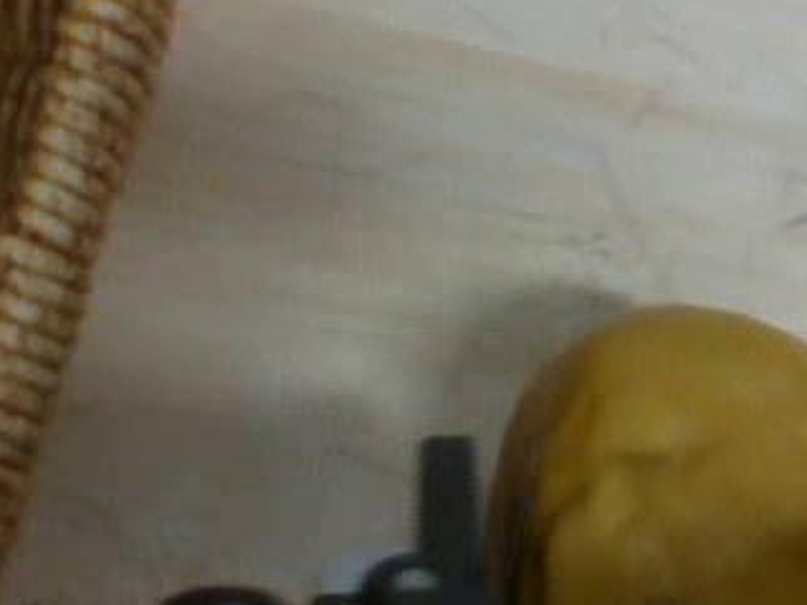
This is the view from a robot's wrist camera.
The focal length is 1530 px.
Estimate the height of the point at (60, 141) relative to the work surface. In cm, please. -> It's 8.0 cm up.
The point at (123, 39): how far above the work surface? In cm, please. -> Its height is 7.8 cm.
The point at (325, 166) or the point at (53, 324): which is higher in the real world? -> The point at (53, 324) is higher.
